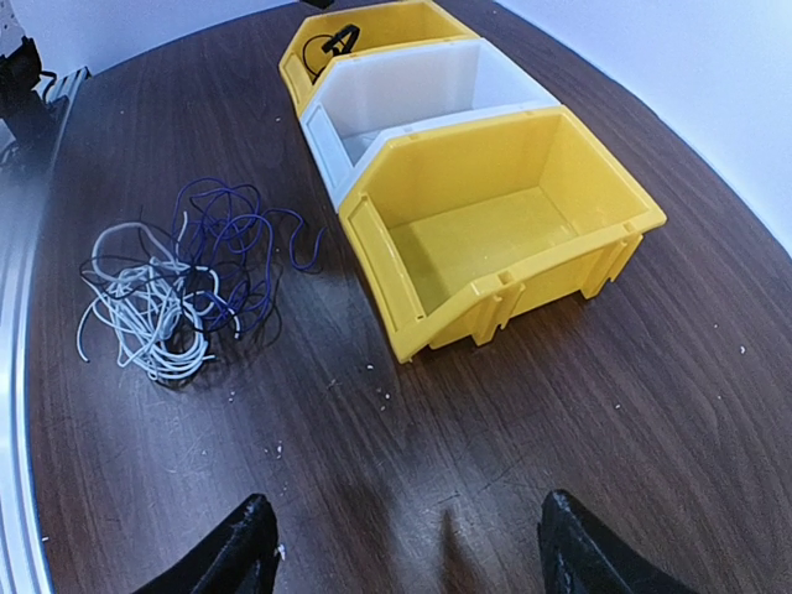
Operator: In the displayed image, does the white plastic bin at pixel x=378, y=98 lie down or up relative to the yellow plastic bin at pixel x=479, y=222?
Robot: Up.
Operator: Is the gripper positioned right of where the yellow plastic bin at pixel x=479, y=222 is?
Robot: No.
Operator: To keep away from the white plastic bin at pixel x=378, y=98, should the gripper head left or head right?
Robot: Right.
